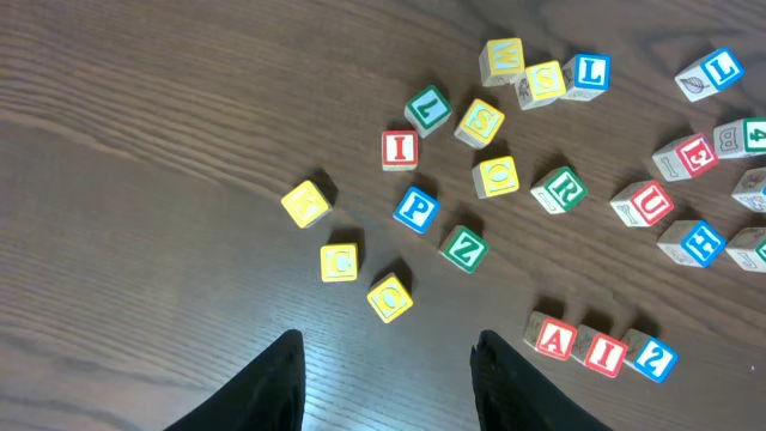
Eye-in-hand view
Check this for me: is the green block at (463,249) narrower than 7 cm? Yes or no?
Yes

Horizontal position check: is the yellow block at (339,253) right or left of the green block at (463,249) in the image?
Left

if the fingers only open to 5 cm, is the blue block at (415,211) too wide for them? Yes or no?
No

